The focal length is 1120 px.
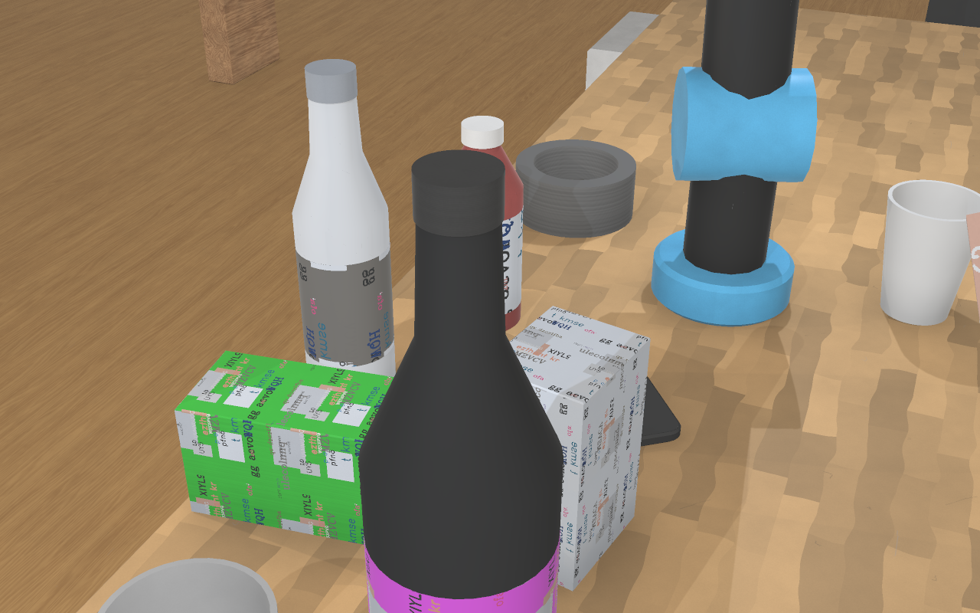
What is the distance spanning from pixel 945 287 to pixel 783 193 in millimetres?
250

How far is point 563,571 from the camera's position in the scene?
607 millimetres

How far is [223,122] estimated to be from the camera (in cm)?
329.9

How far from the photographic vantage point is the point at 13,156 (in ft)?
10.09

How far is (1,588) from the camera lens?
5.494 feet

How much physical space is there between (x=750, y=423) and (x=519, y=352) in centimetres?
23.0

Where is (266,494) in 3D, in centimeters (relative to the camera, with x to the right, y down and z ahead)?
(-12.8, 10.8, 64.1)

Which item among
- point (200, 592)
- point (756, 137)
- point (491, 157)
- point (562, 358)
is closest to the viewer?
point (491, 157)

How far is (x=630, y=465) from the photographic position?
63.1 cm

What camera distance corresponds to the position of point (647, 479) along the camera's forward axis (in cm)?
69.4

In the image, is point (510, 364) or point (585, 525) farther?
point (585, 525)

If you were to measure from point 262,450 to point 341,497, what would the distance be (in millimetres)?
51

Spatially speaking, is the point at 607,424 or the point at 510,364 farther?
the point at 607,424

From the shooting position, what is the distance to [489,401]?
380 millimetres

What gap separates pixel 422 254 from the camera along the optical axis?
0.36 meters

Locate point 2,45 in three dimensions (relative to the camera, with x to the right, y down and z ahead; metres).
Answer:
(-1.707, -0.913, 3.919)

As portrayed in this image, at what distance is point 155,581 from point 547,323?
0.24 m
